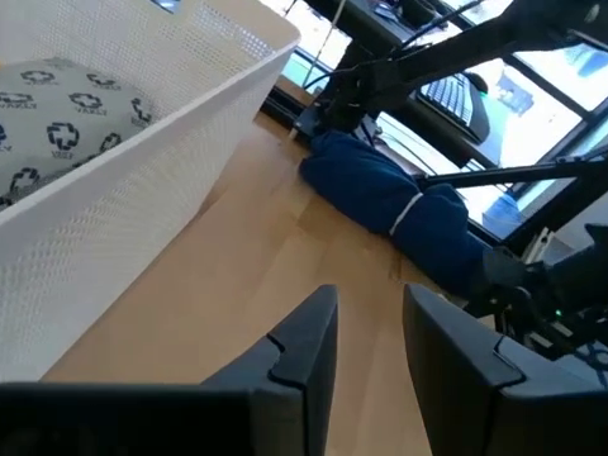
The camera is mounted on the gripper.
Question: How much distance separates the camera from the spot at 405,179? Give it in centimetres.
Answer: 57.1

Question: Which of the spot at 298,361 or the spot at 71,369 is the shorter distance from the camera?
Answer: spot at 298,361

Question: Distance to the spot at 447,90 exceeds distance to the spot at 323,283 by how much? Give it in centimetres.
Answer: 53.4

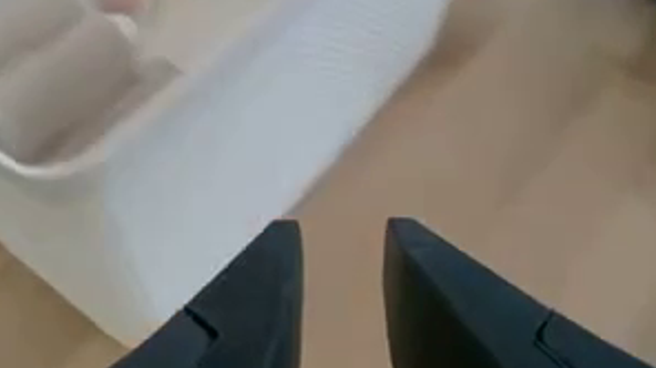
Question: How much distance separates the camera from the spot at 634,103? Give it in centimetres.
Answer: 54.9

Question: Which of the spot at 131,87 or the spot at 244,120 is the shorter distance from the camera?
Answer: spot at 244,120

